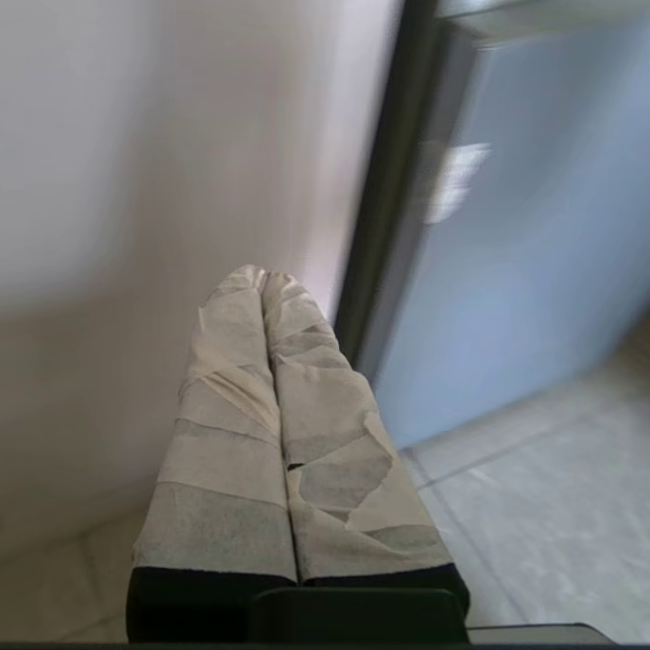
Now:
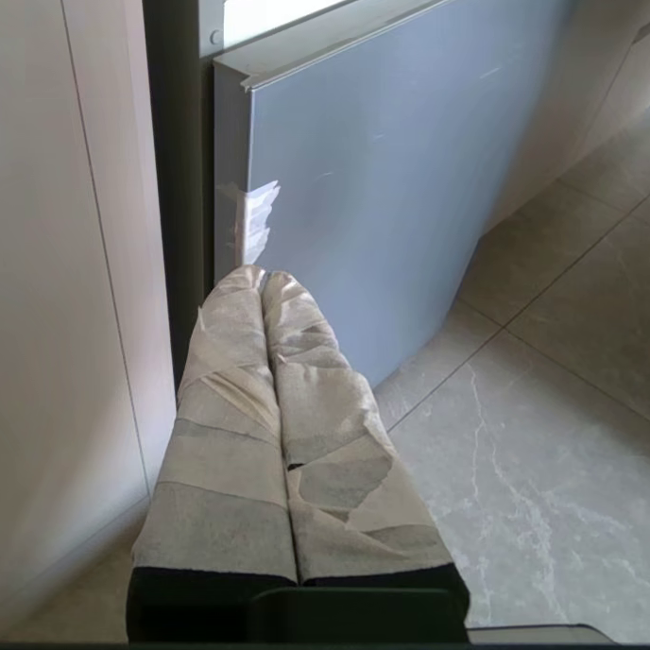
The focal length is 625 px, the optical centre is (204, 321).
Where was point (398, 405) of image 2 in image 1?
[532, 424]
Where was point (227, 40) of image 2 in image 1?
[467, 4]
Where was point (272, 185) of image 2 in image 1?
[482, 147]
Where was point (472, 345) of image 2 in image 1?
[633, 388]
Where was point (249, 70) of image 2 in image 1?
[485, 32]
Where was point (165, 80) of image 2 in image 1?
[401, 37]
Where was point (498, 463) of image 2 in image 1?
[633, 508]
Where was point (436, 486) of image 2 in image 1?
[559, 510]
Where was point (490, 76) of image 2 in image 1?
out of view
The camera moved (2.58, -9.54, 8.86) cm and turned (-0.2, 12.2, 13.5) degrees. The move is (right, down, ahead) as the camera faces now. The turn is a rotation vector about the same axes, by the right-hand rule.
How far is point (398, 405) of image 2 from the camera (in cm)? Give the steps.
Match in image 1: (532, 424)
Lens distortion: small
Corrected for the turn = (532, 424) rotated by (0.2, -12.2, -13.5) degrees = (391, 355)
Shift in y = 355 − 405 = -50 px
Pixels from centre = 355 − 321 = 34 px
Depth = (focal length × move down − pixels from centre × move ahead) ÷ shift = (625 × (-9.54) − 34 × 8.86) ÷ (-50) = (-5962.5 − 301.24) ÷ (-50) = -6263.74 ÷ (-50) = 125.3 cm
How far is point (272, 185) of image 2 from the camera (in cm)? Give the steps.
Match in image 1: (482, 147)
Lens distortion: small
Corrected for the turn = (482, 147) rotated by (0.2, -12.2, -13.5) degrees = (291, 114)
Shift in y = 114 − 185 = -71 px
Pixels from centre = 114 − 321 = -207 px
Depth = (focal length × move down − pixels from centre × move ahead) ÷ shift = (625 × (-9.54) − (-207) × 8.86) ÷ (-71) = (-5962.5 − (-1834.02)) ÷ (-71) = -4128.48 ÷ (-71) = 58.1 cm
